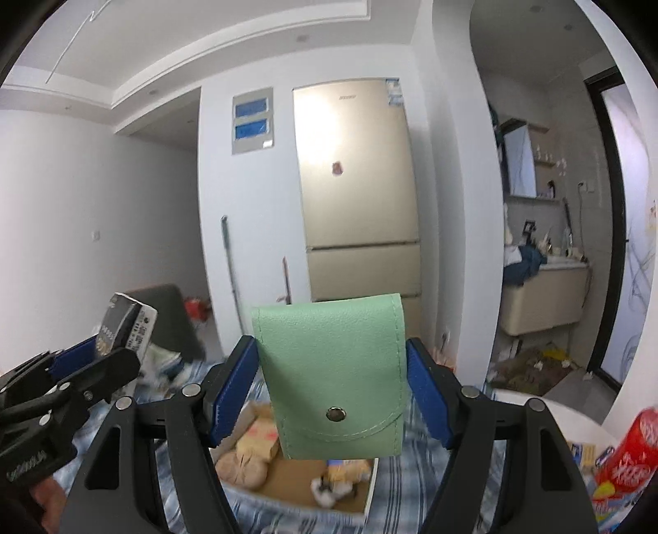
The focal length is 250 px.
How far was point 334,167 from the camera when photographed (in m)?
1.069

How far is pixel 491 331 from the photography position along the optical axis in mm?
1198

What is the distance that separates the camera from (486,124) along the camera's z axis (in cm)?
96.7

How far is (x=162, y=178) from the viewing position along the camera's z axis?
2593mm

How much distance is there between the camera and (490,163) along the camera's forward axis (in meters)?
1.017

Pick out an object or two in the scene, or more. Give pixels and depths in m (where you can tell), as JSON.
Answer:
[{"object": "mint green snap pouch", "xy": [333, 370], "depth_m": 0.112}, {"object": "blue plaid cloth", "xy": [432, 473], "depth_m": 0.256}, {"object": "red snack package", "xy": [629, 452]}]

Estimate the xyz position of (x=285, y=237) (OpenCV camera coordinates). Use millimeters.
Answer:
(-290, -254, 1693)

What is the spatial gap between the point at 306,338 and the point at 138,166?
3.329 metres

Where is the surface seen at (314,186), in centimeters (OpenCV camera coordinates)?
(-6.3, -39.9, 110.1)

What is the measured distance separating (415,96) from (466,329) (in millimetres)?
1569

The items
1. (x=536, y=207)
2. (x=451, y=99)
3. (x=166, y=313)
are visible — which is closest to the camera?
(x=166, y=313)

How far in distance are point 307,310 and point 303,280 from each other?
163.4cm

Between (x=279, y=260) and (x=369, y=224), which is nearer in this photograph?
(x=369, y=224)

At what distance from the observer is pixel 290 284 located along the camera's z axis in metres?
1.751

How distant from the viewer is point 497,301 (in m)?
1.158

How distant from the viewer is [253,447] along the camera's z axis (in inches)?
11.89

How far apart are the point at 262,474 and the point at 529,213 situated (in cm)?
205.5

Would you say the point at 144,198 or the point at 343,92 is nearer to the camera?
the point at 343,92
